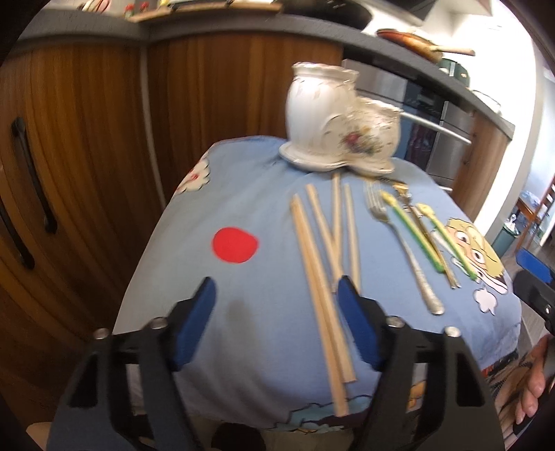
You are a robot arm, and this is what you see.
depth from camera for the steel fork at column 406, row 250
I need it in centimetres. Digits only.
18.2
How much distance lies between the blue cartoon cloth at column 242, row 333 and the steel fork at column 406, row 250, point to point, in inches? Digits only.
6.6
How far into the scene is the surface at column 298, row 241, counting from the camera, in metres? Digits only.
0.181
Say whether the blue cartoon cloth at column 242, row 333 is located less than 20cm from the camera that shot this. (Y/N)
Y
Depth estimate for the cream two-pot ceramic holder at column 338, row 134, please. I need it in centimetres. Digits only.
24.2
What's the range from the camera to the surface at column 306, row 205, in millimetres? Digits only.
223
